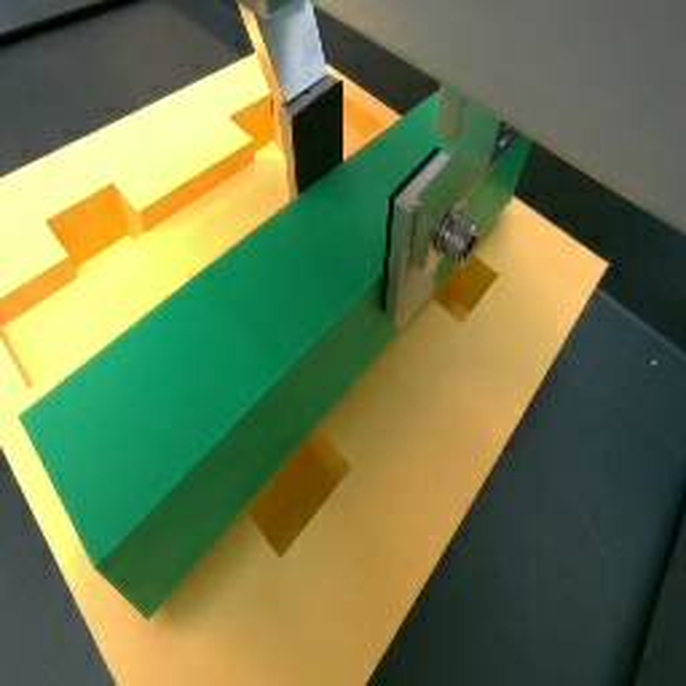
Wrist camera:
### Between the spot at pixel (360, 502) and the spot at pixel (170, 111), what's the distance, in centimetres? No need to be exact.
20

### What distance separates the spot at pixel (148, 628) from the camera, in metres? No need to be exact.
0.12

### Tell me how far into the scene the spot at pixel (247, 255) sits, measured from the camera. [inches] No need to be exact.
5

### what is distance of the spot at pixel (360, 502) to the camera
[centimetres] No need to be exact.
14

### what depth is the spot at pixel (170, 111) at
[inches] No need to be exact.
9

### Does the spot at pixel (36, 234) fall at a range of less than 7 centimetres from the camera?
no

